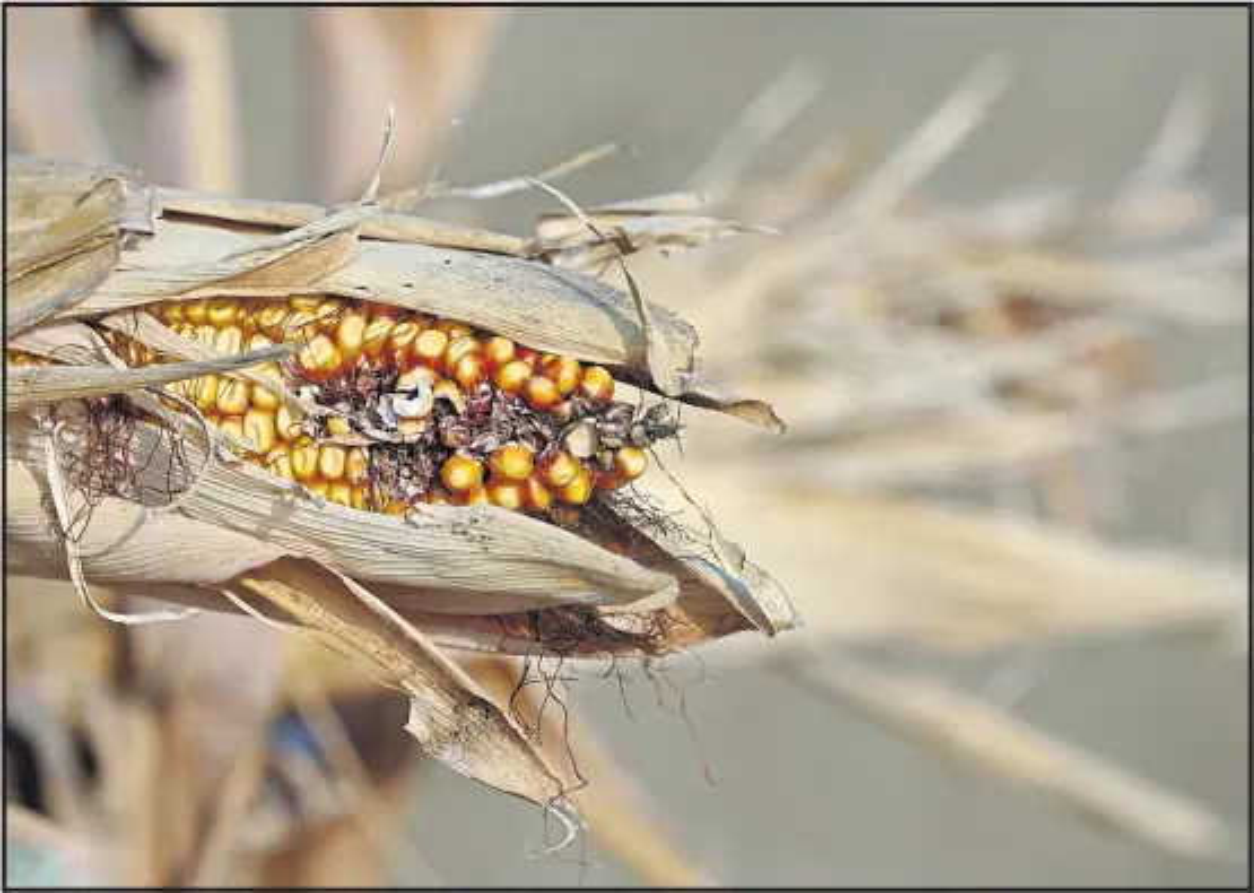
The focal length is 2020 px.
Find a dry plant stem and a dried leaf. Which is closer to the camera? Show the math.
Dry plant stem: at (1020, 756), depth ≈ 79.3 cm
Dried leaf: at (419, 672), depth ≈ 44.7 cm
Compare the depths: 44.7 < 79.3
Answer: dried leaf
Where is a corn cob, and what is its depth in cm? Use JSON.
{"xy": [412, 410], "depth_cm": 42.6}
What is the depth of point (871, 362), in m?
0.779
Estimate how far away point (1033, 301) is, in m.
0.860
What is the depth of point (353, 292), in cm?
43.7
